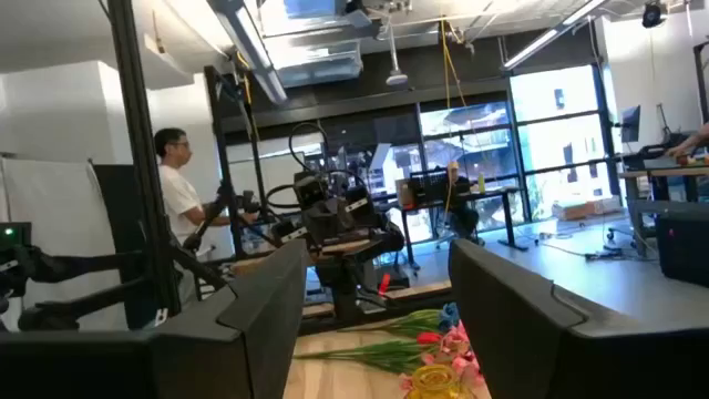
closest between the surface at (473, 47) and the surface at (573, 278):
surface at (573, 278)
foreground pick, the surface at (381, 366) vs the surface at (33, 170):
surface at (381, 366)
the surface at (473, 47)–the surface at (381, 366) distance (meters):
5.19
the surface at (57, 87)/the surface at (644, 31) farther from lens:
surface at (644, 31)
